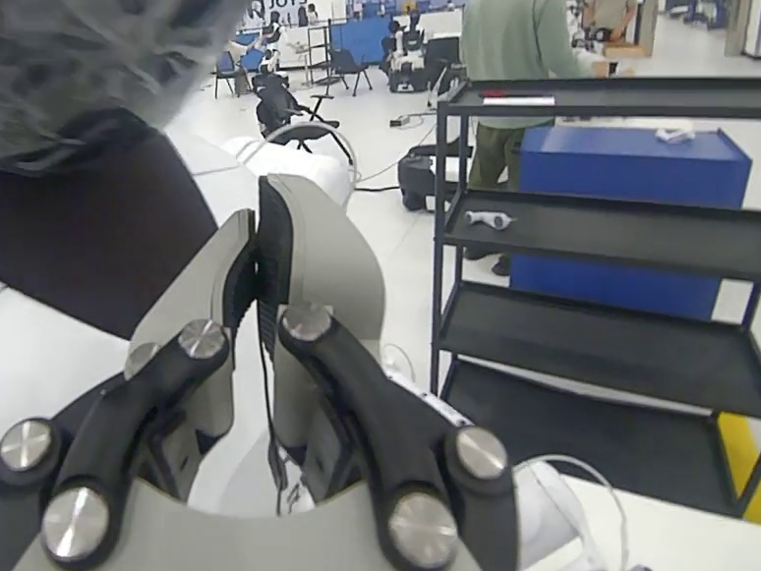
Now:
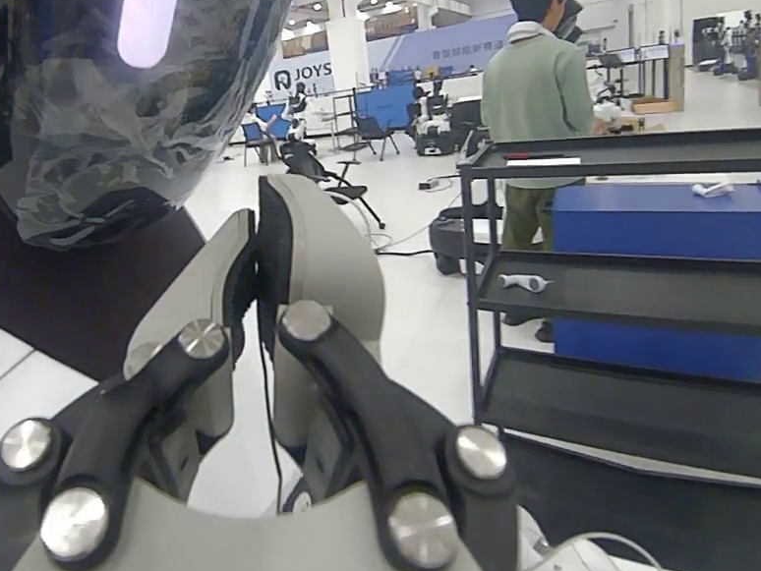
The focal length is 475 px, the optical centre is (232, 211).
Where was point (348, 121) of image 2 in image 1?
[322, 54]
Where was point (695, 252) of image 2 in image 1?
[652, 194]
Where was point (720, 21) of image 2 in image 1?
out of view
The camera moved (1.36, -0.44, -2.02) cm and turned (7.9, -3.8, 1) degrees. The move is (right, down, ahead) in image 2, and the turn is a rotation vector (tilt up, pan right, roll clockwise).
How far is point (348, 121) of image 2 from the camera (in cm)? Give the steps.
Match in image 1: (322, 54)
Lens distortion: small
Without the rotation = (322, 54) rotated by (-7.9, 3.8, -1) degrees = (349, 120)
Disparity in x = 349 - 348 = 1 px, too small to triangulate
Depth by eye ≈ 527.7 cm
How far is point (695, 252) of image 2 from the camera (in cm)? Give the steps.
Match in image 1: (652, 194)
Lens distortion: too large to triangulate
Depth by eye ≈ 137.7 cm
